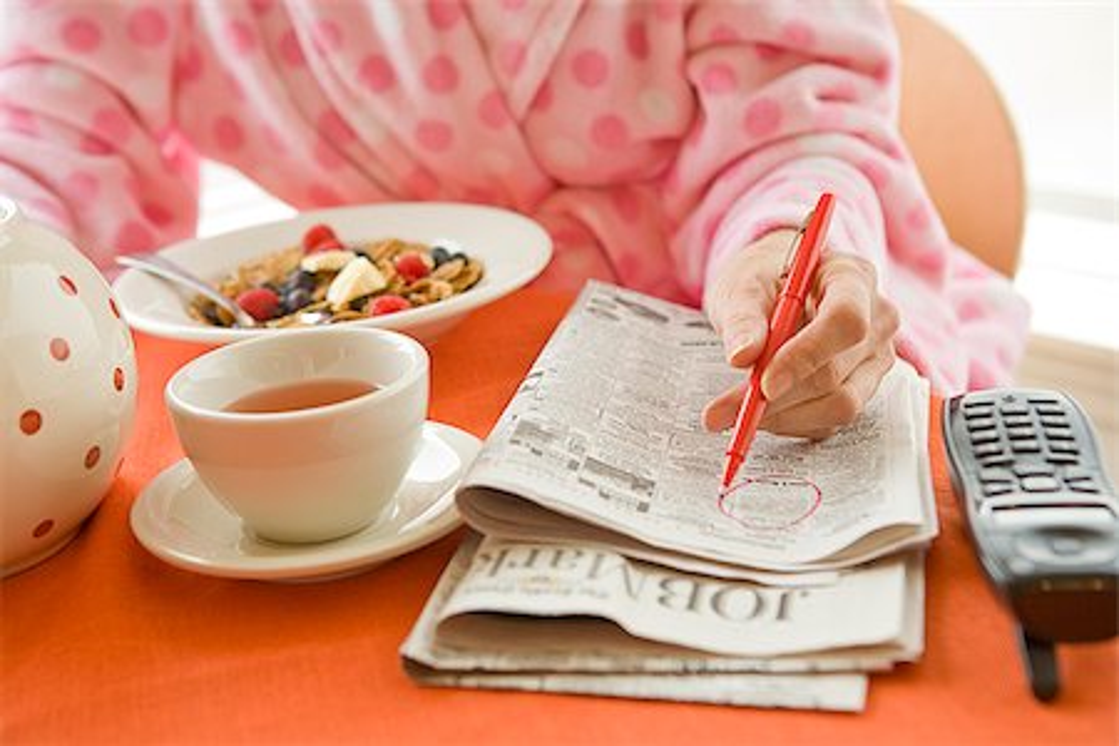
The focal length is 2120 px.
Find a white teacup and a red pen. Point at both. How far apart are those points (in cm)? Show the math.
White teacup: at (302, 428), depth ≈ 86.0 cm
Red pen: at (779, 326), depth ≈ 94.6 cm
Offset in the image plane ≈ 20.7 cm
Depth offset = 94.6 − 86.0 = 8.6 cm
Total distance = √(offset in the image plane² + depth offset²) = √(20.7² + 8.6²) = 22.4 cm
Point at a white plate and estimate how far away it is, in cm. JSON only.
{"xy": [366, 222], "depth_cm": 130.0}
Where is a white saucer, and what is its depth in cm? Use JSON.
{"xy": [252, 558], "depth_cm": 89.4}
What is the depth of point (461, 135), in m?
1.336
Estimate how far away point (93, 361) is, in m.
0.921
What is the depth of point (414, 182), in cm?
137.8
